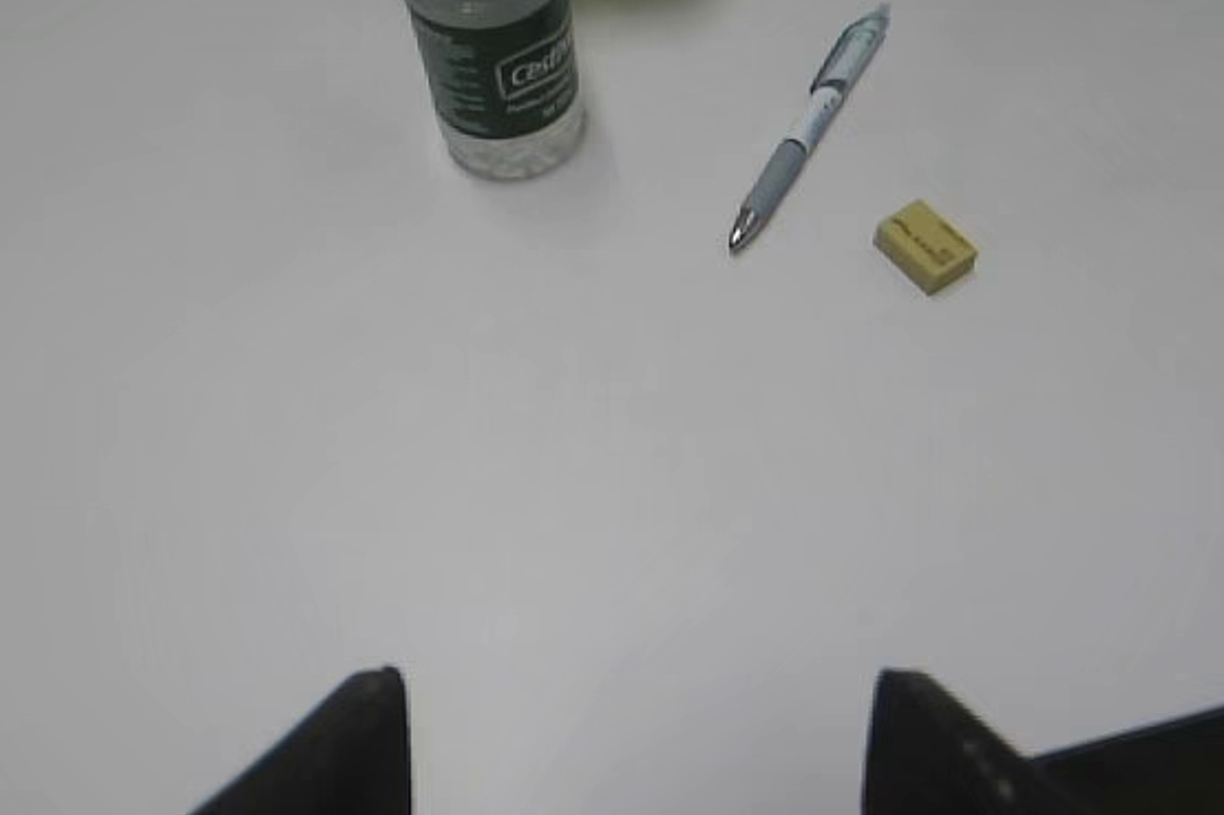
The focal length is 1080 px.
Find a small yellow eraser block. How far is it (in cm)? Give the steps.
Position in the image: (926, 246)
Endpoints: (893, 214), (957, 278)
Apparent span = sqrt((957 - 893)**2 + (278 - 214)**2) = 91 px
Physical span ~ 3.5 cm
Depth = focal length * physical span / apparent span = 1080 * 3.5 / 91 = 41.5 cm
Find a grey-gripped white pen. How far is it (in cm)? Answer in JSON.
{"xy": [809, 129], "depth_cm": 43.2}
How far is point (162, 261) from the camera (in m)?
0.43
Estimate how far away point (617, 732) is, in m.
0.33
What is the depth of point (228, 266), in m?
0.42
